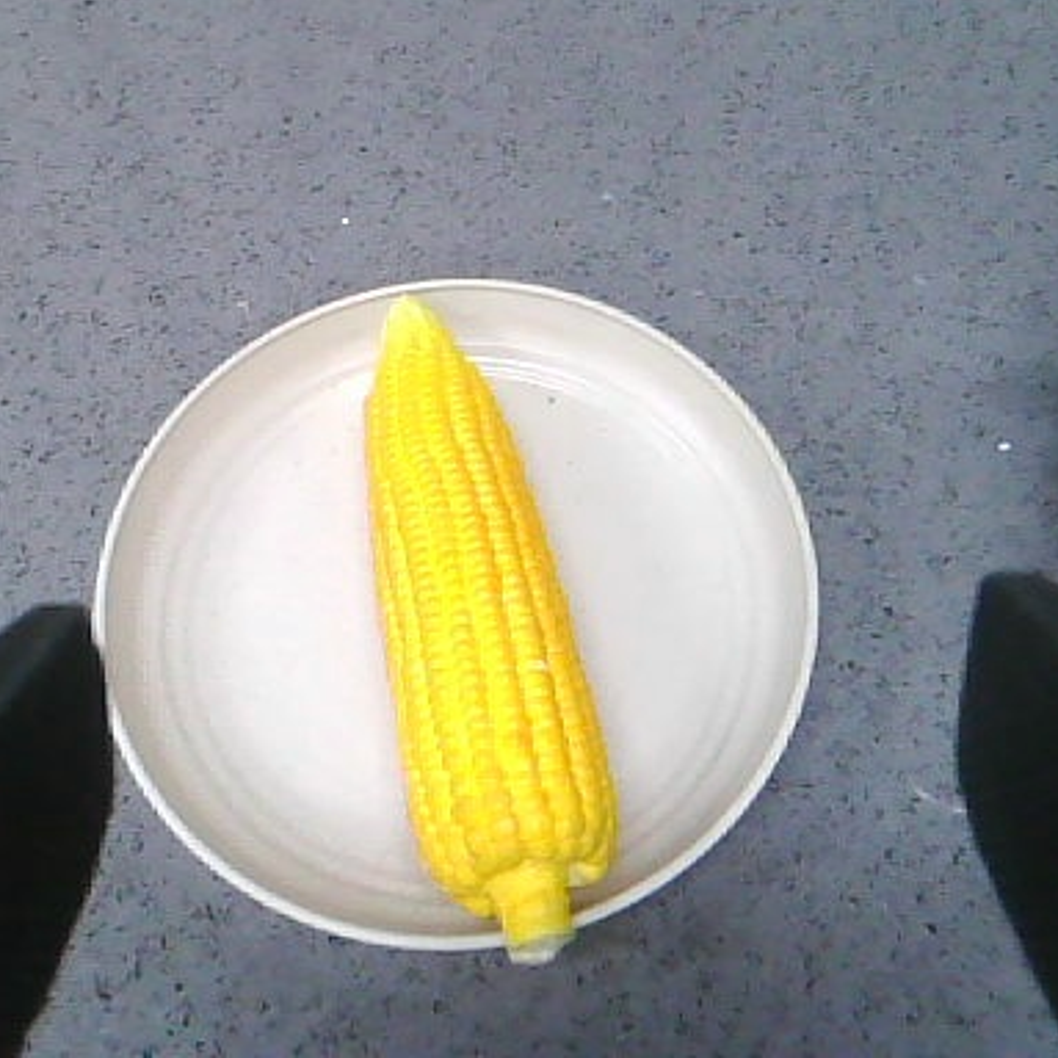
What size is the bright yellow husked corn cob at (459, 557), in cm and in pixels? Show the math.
True span ≈ 19.1 cm
Edges: (403, 297), (545, 958)
Span in the image = √((545 - 403)² + (958 - 297)²) = 676 px
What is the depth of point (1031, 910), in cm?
10.1
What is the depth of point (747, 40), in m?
0.535
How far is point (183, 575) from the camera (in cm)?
38.7
